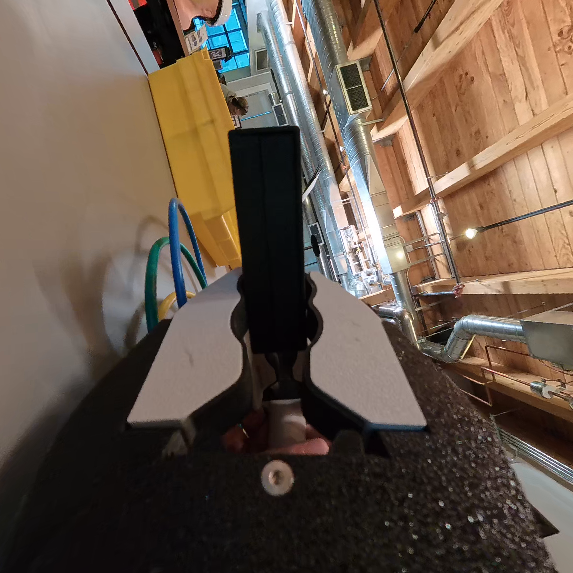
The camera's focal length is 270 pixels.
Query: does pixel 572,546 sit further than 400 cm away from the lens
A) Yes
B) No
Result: B
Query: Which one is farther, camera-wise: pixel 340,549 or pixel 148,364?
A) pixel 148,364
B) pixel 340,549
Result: A
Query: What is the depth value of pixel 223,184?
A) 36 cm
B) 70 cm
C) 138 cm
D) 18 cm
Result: A
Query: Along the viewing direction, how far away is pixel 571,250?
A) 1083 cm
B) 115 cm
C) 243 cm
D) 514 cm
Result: C
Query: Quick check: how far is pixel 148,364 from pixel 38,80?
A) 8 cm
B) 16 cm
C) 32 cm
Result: B
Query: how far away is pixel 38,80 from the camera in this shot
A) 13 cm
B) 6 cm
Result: A
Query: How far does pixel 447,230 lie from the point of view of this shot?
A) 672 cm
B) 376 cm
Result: B
